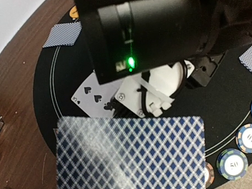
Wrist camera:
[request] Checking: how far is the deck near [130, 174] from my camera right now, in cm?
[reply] 6.4 cm or so.
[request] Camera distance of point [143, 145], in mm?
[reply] It's roughly 67 mm from the lens.
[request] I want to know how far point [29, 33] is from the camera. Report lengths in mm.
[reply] The depth is 434 mm.
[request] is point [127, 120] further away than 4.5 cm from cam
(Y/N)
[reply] Y.
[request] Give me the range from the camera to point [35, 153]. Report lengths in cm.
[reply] That's 29.5 cm.
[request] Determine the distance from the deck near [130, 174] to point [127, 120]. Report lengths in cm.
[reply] About 2.0 cm apart.
